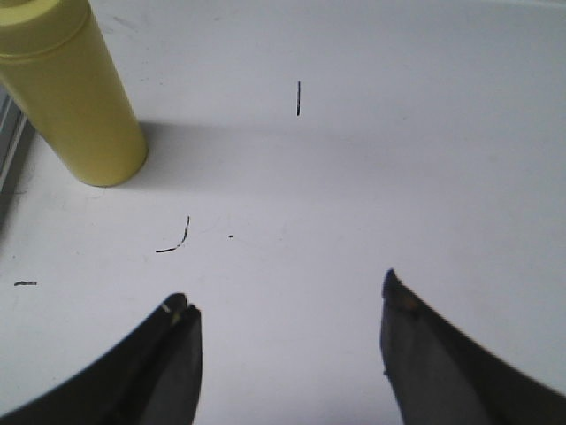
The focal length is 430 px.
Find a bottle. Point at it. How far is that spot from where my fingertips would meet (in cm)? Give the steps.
Where the fingertips would meet: at (291, 321), depth ≈ 11.7 cm
Bottle: at (74, 93), depth ≈ 25.1 cm
Forward = object depth − fingertip depth = 25.1 − 11.7 = 13.4 cm
Right of the fingertips ≈ -12.1 cm
Down from the fingertips ≈ -9.4 cm
Total distance = √(forward² + right² + down²) = √(13.4² + (-12.1)² + (-9.4)²) = 20.4 cm
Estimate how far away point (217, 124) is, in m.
0.38
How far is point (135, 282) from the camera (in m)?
0.32
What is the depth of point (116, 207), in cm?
34.3
